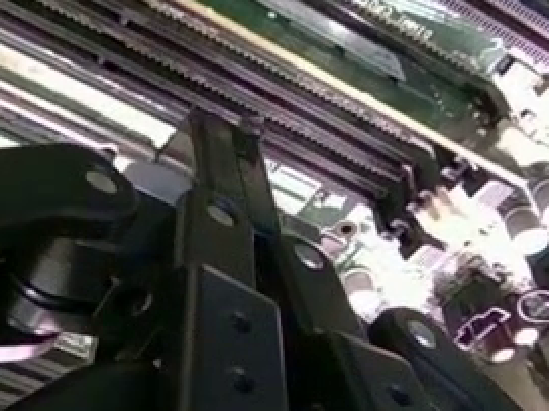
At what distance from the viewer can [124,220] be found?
0.108m

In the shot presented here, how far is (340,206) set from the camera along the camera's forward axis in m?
0.193

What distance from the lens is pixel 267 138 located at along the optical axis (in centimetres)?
17.1

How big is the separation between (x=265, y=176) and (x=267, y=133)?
0.101 feet

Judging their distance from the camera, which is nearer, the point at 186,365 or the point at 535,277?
the point at 186,365

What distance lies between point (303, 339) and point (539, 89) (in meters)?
0.096

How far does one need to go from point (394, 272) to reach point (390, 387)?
0.375 feet

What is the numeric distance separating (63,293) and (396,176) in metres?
0.098

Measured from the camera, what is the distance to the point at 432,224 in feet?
0.576

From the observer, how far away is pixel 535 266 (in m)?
0.204

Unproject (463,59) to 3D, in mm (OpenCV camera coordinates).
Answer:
(38, -30, 170)

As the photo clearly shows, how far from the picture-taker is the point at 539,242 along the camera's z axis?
0.634ft

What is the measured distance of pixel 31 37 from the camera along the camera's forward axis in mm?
153

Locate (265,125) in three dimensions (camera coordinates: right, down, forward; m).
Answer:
(-0.002, -0.017, 0.172)

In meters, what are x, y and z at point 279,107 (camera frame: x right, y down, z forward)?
(0.001, -0.020, 0.167)

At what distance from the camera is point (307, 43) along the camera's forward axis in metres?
0.136

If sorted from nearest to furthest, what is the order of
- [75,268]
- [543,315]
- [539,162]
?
[75,268] < [539,162] < [543,315]

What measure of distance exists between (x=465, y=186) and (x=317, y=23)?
0.164 feet

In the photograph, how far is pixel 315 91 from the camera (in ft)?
0.562

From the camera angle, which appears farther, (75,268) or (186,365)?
(75,268)

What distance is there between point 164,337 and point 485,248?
132 millimetres

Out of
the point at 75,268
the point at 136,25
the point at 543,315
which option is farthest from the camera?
the point at 543,315

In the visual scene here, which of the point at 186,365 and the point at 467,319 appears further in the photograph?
the point at 467,319
